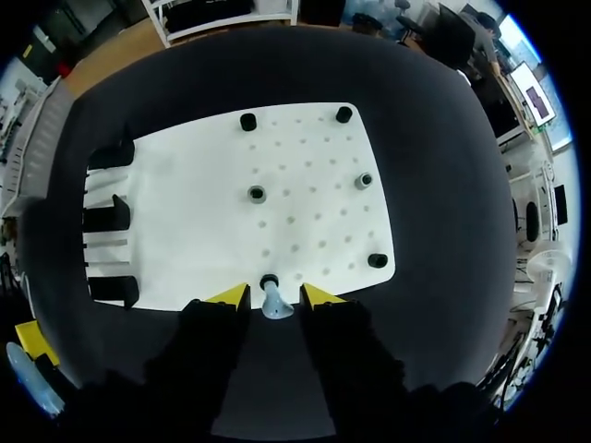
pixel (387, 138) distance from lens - 155 mm.
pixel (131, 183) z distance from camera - 135 mm.
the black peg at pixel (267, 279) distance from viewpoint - 122 mm.
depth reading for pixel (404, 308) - 135 mm.
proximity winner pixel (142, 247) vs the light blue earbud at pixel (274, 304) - The light blue earbud at pixel (274, 304).
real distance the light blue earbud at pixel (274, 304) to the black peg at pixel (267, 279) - 25 mm.
